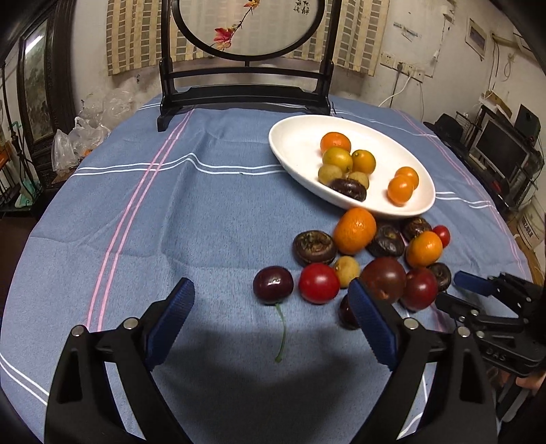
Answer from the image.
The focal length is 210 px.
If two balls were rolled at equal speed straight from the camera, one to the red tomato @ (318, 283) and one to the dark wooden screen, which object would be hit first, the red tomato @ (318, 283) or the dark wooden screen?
The red tomato

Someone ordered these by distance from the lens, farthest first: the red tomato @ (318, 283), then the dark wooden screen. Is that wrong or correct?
Wrong

